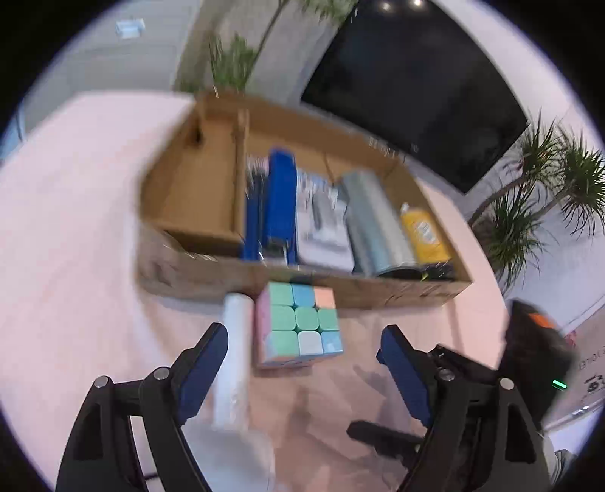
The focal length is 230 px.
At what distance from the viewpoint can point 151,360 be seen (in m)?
0.13

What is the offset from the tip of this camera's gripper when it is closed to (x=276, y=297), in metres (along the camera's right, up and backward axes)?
(-0.019, 0.009, -0.025)

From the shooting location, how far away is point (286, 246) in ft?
0.56

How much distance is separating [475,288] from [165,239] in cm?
61.3

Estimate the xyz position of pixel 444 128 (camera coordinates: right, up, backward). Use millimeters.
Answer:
(607, 566, -752)

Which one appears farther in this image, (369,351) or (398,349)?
(369,351)

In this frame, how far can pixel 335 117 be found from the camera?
2.428ft

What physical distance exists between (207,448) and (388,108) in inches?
39.28

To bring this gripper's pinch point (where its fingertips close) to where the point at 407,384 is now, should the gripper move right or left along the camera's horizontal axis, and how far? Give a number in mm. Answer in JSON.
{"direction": "right", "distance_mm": 41}

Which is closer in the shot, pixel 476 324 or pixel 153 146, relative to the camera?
pixel 153 146

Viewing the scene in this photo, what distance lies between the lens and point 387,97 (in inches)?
26.12

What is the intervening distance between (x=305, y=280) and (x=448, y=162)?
1.11 meters

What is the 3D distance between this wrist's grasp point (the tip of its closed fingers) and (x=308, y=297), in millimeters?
37

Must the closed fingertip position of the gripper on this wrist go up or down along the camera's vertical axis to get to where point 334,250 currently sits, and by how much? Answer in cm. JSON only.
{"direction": "up", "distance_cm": 4.4}

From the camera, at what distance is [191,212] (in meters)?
0.17

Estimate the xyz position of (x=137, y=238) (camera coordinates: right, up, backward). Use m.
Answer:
(-0.160, 0.020, -0.179)

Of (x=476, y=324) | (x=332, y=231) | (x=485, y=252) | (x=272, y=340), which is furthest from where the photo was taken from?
(x=485, y=252)

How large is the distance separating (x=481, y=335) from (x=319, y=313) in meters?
0.43

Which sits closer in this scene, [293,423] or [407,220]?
[293,423]

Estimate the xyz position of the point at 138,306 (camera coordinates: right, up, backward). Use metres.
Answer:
(-0.134, -0.038, -0.150)

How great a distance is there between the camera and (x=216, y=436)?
0.12m

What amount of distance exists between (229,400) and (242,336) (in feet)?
0.16

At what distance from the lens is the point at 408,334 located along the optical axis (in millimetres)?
269

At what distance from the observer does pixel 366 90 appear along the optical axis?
64.4 cm

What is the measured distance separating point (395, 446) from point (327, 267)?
0.15 m

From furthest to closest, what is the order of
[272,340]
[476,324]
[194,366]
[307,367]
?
[476,324] > [307,367] > [272,340] > [194,366]

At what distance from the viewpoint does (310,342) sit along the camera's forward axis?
0.15 metres
